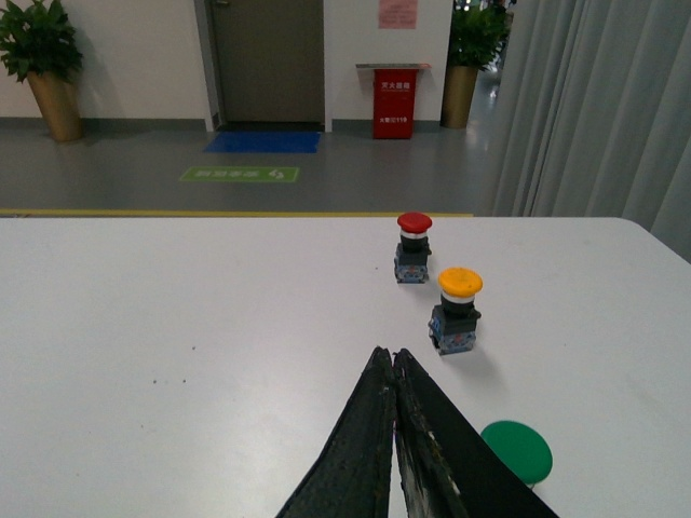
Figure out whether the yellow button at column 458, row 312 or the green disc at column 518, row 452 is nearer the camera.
Closer: the green disc
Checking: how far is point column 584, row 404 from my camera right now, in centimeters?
It's about 35.3 cm away.
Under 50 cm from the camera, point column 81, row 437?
Yep
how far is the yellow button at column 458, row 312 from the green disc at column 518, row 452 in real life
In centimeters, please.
Estimated: 15.2 cm.
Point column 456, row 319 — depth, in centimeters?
Somewhere near 37.3 cm.
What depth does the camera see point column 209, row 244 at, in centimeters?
Somewhere near 56.6 cm.
